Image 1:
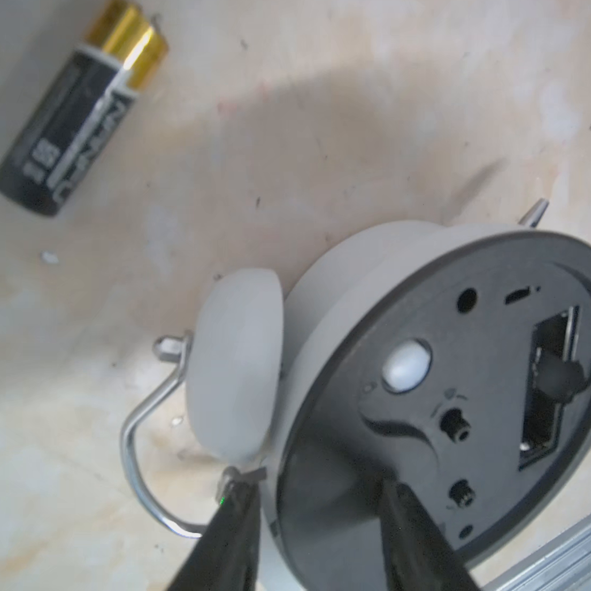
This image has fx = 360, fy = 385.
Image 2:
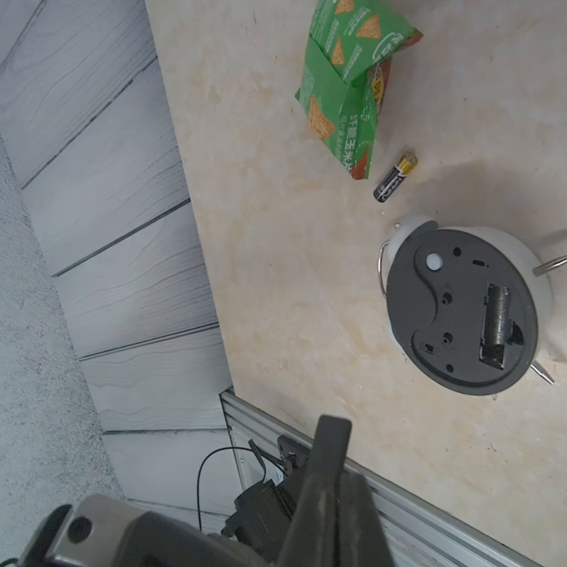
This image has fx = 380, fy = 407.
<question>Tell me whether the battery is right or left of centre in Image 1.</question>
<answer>left</answer>
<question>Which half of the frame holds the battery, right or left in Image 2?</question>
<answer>right</answer>
